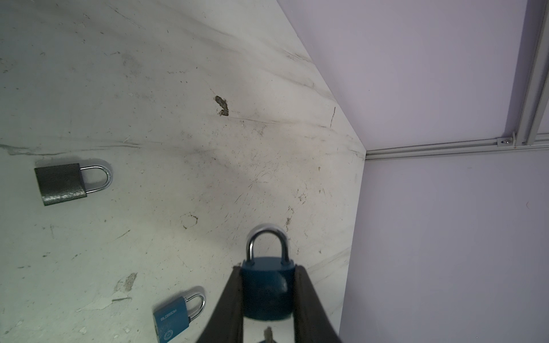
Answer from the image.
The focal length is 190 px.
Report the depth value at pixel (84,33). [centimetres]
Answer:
Looks like 19.7 centimetres.
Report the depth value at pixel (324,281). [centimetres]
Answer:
Looks like 50.9 centimetres.
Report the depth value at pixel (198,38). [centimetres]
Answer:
Looks like 28.4 centimetres.
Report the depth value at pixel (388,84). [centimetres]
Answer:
Looks like 51.3 centimetres.
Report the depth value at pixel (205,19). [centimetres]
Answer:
Looks like 29.2 centimetres.
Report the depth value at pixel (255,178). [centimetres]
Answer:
Looks like 35.2 centimetres.
